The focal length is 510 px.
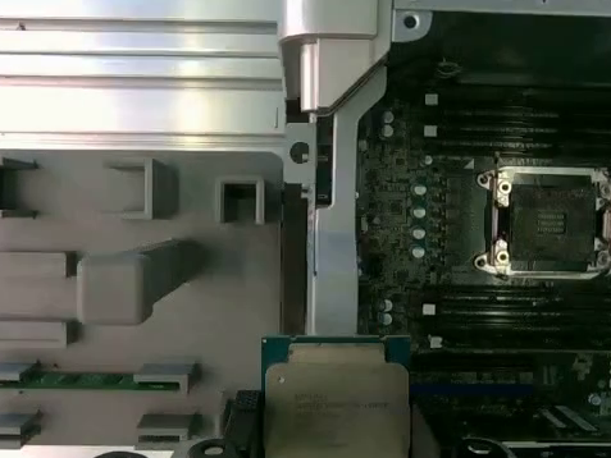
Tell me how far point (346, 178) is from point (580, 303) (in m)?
0.232

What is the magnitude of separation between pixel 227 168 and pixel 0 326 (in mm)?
186

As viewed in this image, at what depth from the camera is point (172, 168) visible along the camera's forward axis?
34.7 centimetres

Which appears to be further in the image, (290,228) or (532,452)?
(290,228)

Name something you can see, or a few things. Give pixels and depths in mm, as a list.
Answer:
- open socket [547,223]: 340 mm

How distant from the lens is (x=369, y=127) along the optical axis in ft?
1.106

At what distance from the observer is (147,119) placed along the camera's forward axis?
1.152ft

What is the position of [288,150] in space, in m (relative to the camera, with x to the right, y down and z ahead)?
(-0.007, -0.031, 0.202)

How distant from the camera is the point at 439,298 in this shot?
0.342 meters

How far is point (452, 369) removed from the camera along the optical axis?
0.345 m

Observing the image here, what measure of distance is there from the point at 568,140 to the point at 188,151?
0.842 ft

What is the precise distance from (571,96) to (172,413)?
34.9 centimetres

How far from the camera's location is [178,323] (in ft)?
1.154

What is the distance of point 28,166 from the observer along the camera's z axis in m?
0.336

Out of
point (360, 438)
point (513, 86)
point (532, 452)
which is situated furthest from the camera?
point (513, 86)

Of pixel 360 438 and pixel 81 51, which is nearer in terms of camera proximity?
pixel 360 438

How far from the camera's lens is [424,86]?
1.101 feet

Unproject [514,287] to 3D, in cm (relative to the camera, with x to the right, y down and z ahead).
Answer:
(14.1, 3.9, 34.3)
